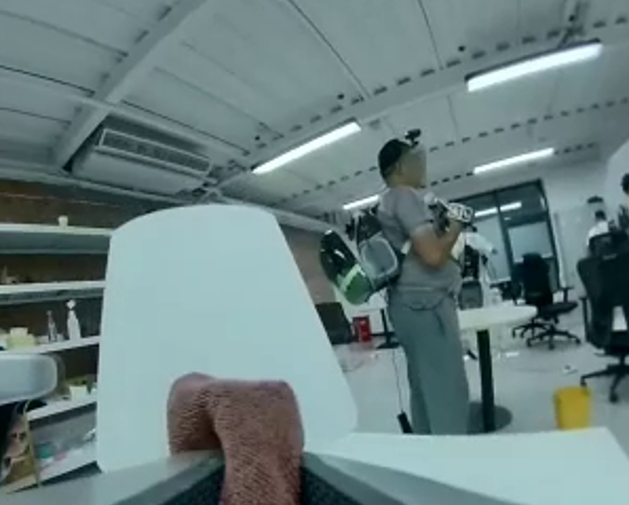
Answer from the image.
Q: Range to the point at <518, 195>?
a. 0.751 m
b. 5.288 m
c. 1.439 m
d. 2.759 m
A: b
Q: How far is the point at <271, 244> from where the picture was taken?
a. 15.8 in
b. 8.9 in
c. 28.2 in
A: b
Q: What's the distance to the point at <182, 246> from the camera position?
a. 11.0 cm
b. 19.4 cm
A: b
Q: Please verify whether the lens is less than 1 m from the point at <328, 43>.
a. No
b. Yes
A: a
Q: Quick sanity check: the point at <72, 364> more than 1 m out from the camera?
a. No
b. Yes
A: b
